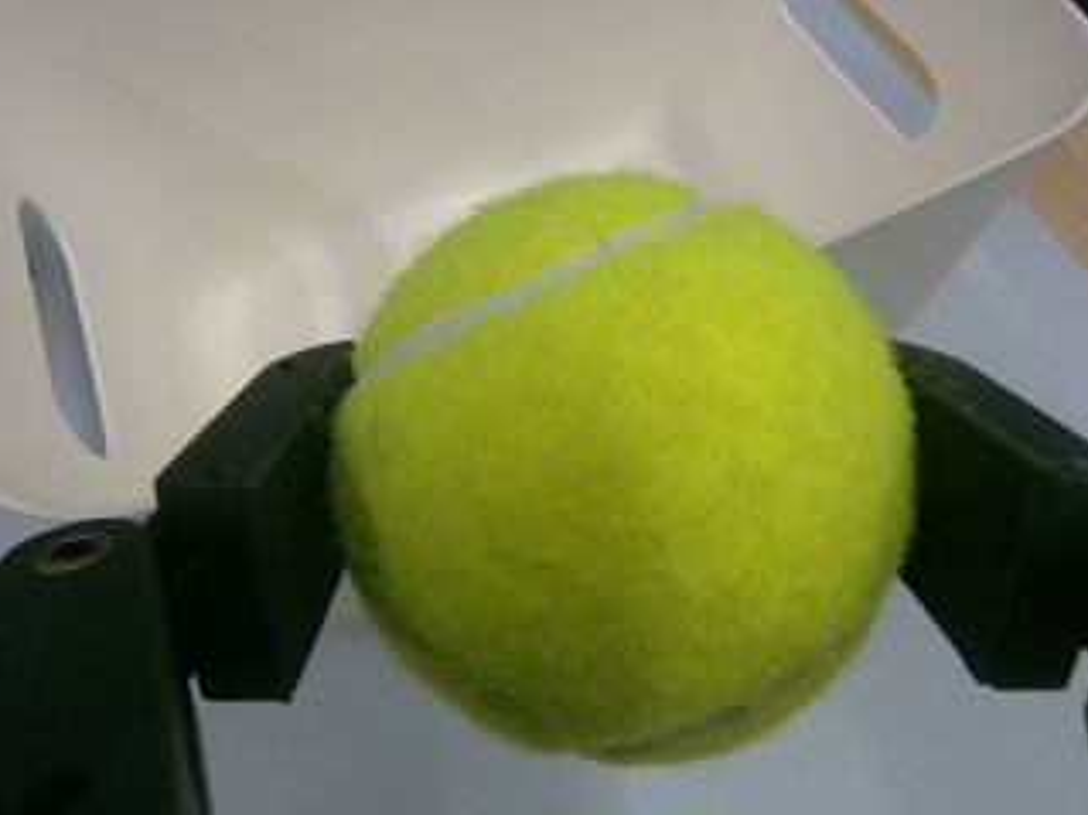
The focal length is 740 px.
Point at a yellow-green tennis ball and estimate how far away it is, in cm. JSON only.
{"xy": [622, 424], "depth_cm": 7.0}
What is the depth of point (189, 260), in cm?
28.6
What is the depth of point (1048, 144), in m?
0.16
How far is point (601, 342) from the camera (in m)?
0.07
